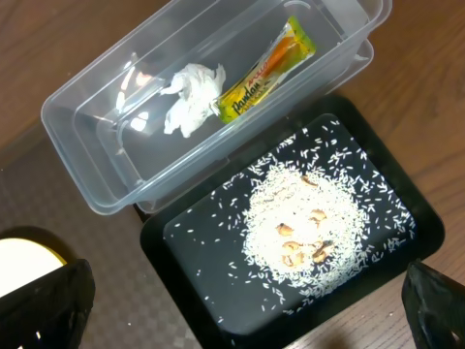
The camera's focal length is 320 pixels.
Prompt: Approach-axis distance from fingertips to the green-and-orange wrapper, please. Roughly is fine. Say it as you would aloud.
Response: two hundred eighty-nine millimetres

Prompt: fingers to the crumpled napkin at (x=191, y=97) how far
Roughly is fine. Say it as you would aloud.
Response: two hundred ninety-three millimetres

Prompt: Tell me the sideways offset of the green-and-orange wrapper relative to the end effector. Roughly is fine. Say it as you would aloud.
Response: right: eighteen millimetres

